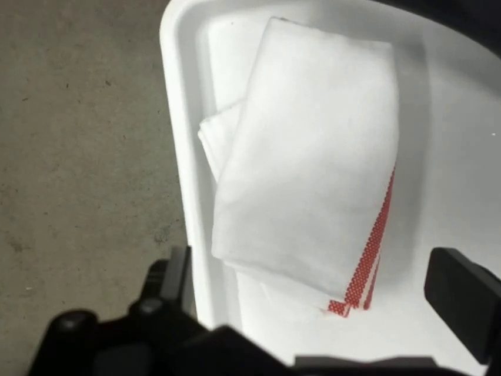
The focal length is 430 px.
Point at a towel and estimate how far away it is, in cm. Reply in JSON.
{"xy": [310, 158], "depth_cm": 23.4}
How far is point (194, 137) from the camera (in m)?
0.292
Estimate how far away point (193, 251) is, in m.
0.305
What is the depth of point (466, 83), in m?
0.250
